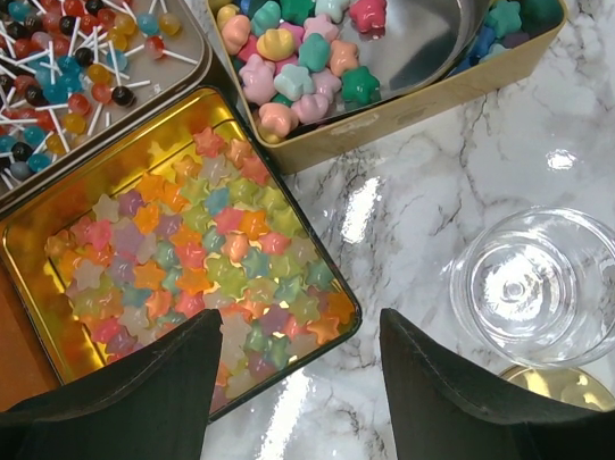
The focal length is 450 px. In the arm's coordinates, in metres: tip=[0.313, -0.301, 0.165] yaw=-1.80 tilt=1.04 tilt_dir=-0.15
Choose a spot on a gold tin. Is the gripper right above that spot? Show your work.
Gold tin: at (320, 144)
Spot straight below the gripper: (332, 326)
Offset right in the picture ≈ -0.004 m
Offset up in the picture ≈ 0.109 m
Picture right, in the arm's axes = (cos(yaw), sin(yaw)) = (cos(-1.80), sin(-1.80)) = (-0.227, -0.974)
Picture up, in the arm's axes = (-sin(yaw), cos(yaw)) = (0.974, -0.227)
Move = offset right × picture right + offset up × picture up = -0.004 × (-0.227, -0.974) + 0.109 × (0.974, -0.227) = (0.107, -0.021) m
New position = tip + move = (0.313, -0.301) + (0.107, -0.021) = (0.420, -0.322) m
Length of the move = √(0.107² + (-0.021)²) = 0.109 m
Lined up (within 0.02 m)? 0.109 ≥ 0.02, so no
